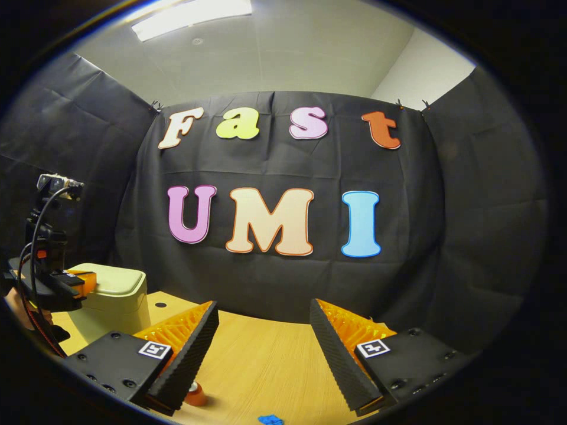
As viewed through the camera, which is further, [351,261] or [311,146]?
[311,146]

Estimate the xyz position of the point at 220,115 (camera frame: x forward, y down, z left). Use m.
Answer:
(0.943, -0.641, 0.333)

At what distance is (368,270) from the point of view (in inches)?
26.73

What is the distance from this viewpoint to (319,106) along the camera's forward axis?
0.874 m

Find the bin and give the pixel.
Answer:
(114, 301)

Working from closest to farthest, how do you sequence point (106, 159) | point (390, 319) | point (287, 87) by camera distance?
point (390, 319) < point (106, 159) < point (287, 87)

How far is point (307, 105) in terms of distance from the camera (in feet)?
2.906

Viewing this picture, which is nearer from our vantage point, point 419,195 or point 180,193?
point 419,195

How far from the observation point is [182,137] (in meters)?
0.950

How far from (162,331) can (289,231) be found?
68.7cm

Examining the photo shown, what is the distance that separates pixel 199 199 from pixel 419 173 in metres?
1.027

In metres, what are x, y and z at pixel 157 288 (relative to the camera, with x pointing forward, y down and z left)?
(0.803, 0.450, 0.669)

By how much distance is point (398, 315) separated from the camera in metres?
0.632

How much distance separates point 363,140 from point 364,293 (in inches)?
29.45

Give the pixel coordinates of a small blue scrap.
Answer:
(271, 419)

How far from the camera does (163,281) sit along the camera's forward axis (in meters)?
0.803

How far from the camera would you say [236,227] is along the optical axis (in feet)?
2.595

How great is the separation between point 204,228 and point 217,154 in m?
0.417

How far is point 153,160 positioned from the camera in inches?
37.40
